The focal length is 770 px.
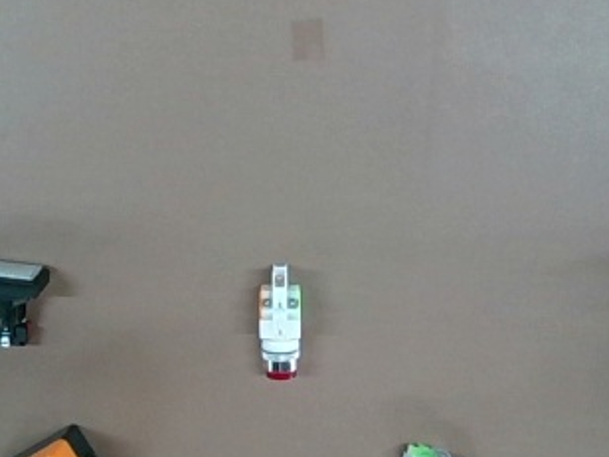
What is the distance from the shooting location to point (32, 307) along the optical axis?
585mm

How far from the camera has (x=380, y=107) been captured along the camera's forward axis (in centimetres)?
57.1

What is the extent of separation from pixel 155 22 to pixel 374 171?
19.5 cm

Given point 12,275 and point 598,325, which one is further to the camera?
point 598,325

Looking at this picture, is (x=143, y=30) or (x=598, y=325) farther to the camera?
(x=598, y=325)

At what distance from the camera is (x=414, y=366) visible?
0.600m

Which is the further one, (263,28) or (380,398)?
(380,398)

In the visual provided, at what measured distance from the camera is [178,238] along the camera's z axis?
22.86 inches

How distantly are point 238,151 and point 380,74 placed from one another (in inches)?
4.73

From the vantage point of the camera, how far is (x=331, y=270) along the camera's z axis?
23.12 inches

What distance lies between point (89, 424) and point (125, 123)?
0.776 feet

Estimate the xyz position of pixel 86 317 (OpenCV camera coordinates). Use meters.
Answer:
(-0.168, 0.068, 0.587)

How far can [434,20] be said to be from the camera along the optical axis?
0.563m

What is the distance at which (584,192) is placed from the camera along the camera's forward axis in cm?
58.5

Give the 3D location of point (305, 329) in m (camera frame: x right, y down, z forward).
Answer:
(0.001, 0.078, 0.593)

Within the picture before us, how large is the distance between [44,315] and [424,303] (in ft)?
0.959

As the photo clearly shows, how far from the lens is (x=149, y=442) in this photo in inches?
23.73

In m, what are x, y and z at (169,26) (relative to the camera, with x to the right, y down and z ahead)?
(-0.099, -0.148, 0.558)

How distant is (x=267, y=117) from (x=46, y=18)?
178 millimetres

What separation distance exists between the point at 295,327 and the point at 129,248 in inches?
5.52

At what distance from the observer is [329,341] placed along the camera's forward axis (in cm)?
59.5
